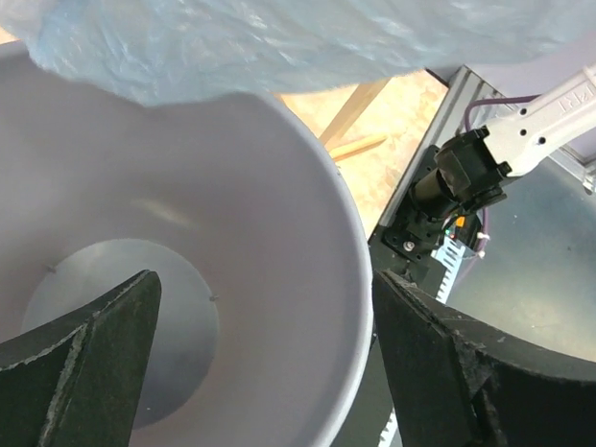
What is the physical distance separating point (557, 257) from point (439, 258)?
8.95 inches

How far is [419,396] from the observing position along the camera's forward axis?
0.102 m

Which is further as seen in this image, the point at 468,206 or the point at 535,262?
the point at 535,262

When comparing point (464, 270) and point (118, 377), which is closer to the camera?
point (118, 377)

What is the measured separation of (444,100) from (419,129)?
9.0cm

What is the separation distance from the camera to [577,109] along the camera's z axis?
0.413 metres

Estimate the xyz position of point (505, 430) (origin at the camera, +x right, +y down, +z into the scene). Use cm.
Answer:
(3.2, 3.2, 6.7)

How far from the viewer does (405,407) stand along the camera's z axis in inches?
4.48

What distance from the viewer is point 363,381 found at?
0.481 meters

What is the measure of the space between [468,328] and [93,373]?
8.3 centimetres

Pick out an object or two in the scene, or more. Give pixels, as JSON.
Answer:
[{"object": "bin", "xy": [274, 184]}, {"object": "bag", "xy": [283, 41]}]

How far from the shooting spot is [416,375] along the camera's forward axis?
10.5cm

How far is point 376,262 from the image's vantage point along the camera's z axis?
1.786ft

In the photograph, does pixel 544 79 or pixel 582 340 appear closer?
pixel 582 340

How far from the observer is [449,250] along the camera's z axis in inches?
23.54

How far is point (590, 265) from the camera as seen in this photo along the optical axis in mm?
695

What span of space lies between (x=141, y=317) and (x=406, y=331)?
7.7 cm

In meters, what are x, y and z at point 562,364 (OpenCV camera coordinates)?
(0.044, 0.023, 0.072)
